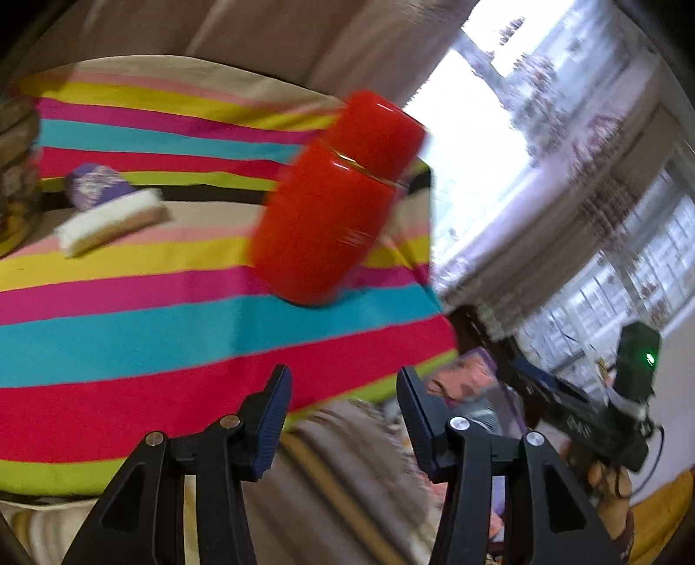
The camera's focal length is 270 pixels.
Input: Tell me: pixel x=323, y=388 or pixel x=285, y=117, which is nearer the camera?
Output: Pixel x=323, y=388 is in front.
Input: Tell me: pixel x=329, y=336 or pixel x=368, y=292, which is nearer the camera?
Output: Pixel x=329, y=336 is in front.
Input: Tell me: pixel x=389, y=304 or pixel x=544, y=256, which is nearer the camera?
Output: Pixel x=389, y=304 is in front.
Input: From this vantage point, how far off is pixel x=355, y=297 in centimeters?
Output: It's roughly 36.7cm from the lens.
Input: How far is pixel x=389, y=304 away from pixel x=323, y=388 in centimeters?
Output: roughly 18.2cm
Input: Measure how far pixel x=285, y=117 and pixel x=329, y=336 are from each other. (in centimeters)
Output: They're about 50.5cm apart.
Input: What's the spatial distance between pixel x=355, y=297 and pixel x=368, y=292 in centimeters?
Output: 3.1cm
